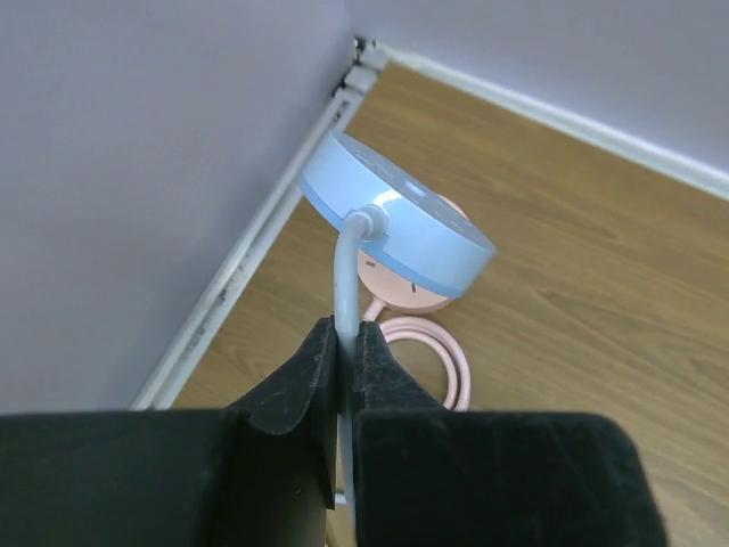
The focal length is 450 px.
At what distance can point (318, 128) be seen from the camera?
446mm

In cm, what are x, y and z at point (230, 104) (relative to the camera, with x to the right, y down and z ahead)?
(-10.5, -13.5, 34.1)

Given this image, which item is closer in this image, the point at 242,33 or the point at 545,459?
the point at 545,459

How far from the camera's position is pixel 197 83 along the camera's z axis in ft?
0.99

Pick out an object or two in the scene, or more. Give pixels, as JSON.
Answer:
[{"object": "coiled pink cord", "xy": [443, 352]}, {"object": "round pink socket", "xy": [401, 286]}, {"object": "round light blue plug", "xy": [399, 222]}]

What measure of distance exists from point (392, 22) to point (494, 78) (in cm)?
10.9

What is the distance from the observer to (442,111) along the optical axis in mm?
422

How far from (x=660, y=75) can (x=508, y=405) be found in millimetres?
268

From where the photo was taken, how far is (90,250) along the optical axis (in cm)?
29.1

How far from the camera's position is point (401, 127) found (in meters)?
0.42

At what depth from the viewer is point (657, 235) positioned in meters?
0.37

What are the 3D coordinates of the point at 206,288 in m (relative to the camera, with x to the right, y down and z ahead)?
(-0.150, 0.008, 0.415)

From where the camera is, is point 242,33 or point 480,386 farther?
point 480,386

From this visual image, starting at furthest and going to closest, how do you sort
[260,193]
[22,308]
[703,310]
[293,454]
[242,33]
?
[260,193] > [703,310] > [242,33] > [22,308] > [293,454]

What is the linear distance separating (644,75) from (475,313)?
21.7 cm

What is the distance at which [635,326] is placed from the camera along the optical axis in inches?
13.96

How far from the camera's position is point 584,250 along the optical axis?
375 millimetres

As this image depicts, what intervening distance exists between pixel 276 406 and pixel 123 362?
1.157 ft
